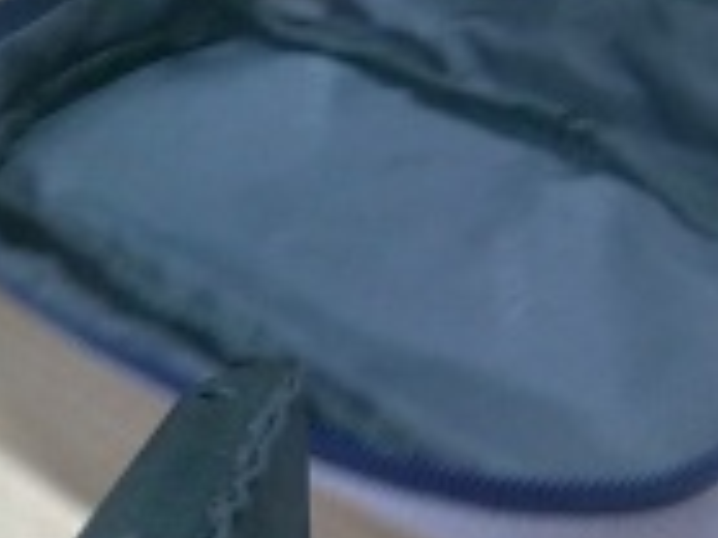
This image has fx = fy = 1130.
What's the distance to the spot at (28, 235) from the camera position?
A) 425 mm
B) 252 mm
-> B
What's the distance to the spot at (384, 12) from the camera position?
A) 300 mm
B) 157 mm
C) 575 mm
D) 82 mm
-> A
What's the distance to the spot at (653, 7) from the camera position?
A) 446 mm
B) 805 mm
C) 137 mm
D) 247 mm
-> D
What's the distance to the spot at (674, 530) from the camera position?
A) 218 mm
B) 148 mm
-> B
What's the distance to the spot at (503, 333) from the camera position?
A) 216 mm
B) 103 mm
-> A
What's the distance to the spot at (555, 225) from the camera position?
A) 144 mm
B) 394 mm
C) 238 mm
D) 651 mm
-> C
